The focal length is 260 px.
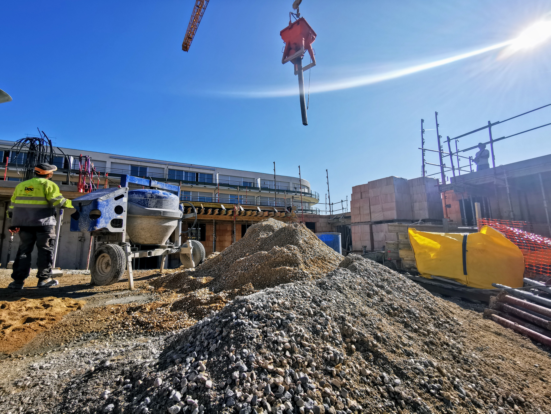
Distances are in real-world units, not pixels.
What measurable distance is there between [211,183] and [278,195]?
1049 cm

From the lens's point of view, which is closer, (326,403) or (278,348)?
(326,403)

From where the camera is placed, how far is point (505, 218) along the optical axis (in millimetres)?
10992

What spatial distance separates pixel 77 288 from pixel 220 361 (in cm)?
509

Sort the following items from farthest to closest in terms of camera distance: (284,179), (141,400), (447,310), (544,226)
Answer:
(284,179), (544,226), (447,310), (141,400)

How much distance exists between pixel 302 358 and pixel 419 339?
169 cm

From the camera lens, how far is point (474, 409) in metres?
2.11

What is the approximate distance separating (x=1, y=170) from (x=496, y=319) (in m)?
34.6

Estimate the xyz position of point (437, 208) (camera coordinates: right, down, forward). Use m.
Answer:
(7.90, 0.06, 12.45)

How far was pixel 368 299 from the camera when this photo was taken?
11.7ft

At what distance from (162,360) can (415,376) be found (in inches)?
90.2

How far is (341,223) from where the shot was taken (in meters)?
19.7

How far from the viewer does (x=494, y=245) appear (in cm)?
627

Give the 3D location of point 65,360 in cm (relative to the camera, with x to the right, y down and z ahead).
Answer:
(-203, 149, 248)

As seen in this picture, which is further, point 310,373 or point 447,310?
point 447,310

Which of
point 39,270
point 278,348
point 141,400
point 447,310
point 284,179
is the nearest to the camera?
point 141,400

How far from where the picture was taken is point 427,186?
12164 millimetres

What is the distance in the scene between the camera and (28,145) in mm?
11500

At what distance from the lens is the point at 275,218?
17406 mm

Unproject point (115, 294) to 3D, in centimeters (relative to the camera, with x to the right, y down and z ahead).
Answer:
(-311, 170, 496)

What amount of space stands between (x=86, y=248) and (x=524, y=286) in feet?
48.8

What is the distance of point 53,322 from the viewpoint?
3.47 metres

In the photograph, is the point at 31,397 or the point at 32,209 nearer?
the point at 31,397
